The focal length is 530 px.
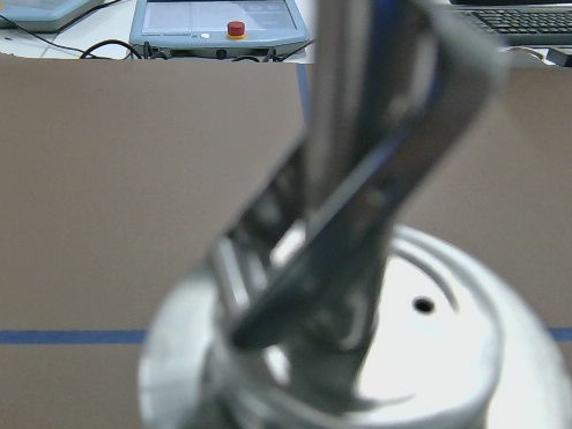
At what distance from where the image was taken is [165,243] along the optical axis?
0.376 metres

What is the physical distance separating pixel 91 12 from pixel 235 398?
100.7 cm

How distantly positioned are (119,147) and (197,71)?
6.92 inches

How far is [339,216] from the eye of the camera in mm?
141

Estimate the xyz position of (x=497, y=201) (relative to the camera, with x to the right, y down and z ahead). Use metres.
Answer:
(0.171, -0.010, 0.443)

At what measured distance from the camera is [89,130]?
0.488m

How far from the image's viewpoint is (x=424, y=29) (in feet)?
0.392

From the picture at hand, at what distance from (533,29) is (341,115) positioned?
1036mm

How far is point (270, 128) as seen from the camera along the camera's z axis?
0.512m

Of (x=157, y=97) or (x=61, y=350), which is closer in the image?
(x=61, y=350)

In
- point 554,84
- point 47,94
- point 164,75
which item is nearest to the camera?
point 47,94

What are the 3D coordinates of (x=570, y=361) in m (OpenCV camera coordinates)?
(0.167, 0.087, 0.321)

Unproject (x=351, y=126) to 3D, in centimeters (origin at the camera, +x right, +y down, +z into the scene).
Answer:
(1.6, -2.2, 13.4)

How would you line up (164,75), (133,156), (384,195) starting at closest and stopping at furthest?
(384,195) < (133,156) < (164,75)

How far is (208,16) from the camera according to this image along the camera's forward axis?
0.948 metres

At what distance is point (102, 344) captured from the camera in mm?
304

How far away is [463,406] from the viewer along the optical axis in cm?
16.6

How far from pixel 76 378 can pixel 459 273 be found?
20.9 cm

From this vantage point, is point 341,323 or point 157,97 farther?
point 157,97

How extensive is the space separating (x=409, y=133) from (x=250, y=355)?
92 mm

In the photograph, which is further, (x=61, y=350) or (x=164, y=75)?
(x=164, y=75)

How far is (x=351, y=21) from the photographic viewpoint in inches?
4.79

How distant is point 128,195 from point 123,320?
0.128 meters
